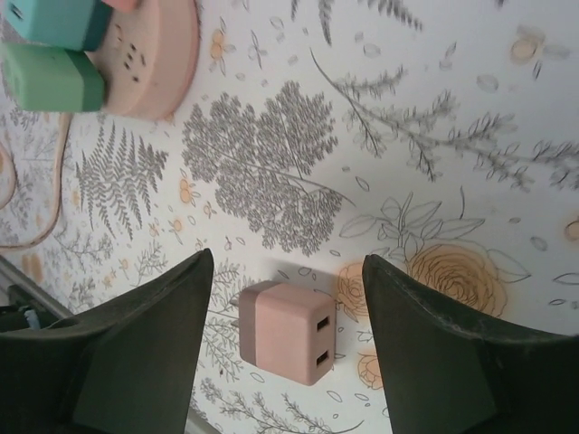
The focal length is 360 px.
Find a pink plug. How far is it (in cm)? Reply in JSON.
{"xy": [286, 320], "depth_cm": 16.7}
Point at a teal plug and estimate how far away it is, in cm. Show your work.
Location: (49, 79)
Opposite edges: (52, 111), (55, 47)
Size in pixels = sqrt((55 - 52)^2 + (111 - 47)^2) = 64 px
True size ≈ 4.1 cm
Depth = focal length * true size / size in pixels = 360 * 4.1 / 64 = 23.1 cm
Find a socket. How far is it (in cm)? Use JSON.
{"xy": [146, 58], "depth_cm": 21.4}
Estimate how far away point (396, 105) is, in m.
0.15
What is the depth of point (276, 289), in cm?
18.3
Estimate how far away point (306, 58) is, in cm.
17.8
